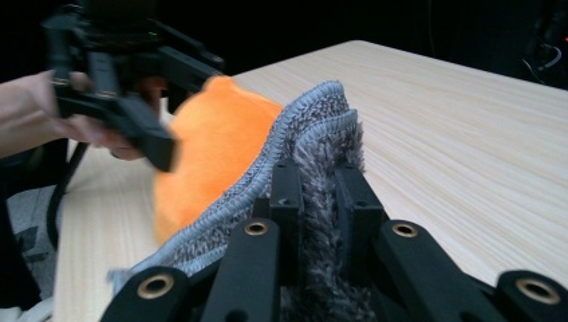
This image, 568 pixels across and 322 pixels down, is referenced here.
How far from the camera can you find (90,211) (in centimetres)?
29.6

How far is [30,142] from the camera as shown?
0.281 meters

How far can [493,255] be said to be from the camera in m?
0.207

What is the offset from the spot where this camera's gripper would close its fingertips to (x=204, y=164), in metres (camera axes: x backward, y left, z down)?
(-0.040, 0.050, -0.005)

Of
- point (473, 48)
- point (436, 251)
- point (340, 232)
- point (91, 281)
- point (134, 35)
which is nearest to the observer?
point (436, 251)

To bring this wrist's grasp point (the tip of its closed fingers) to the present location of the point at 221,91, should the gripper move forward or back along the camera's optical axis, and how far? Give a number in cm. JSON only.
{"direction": "forward", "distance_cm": 6.5}

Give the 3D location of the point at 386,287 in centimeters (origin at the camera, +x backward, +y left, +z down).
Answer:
(-6.6, -2.3, 2.9)

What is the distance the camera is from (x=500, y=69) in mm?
1338

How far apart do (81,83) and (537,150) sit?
39.6 centimetres

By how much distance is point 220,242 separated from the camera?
10.2 cm

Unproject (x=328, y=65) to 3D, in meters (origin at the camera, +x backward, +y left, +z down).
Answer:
(-0.553, -0.086, -0.182)

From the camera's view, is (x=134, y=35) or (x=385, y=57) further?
(x=385, y=57)

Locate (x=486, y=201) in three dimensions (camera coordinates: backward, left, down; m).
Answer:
(-0.247, -0.174, 0.035)

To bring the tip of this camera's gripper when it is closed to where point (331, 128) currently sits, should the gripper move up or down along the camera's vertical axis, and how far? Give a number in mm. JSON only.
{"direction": "up", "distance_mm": 18}

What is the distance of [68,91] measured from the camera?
15.1 cm

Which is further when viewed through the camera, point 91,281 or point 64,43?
point 91,281

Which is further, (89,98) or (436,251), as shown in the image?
(89,98)

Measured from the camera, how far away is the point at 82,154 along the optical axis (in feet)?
1.067

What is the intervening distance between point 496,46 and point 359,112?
131.8cm

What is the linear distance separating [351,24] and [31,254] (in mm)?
1568

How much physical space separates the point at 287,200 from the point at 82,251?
26.1cm

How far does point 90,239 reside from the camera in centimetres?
26.5

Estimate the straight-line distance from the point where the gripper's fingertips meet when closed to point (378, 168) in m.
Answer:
0.205

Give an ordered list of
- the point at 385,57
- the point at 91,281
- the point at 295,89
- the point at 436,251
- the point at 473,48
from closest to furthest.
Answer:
1. the point at 436,251
2. the point at 91,281
3. the point at 295,89
4. the point at 385,57
5. the point at 473,48

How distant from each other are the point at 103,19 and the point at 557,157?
0.404 metres

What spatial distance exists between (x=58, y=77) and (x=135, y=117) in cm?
5.7

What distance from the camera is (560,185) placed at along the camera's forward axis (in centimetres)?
25.2
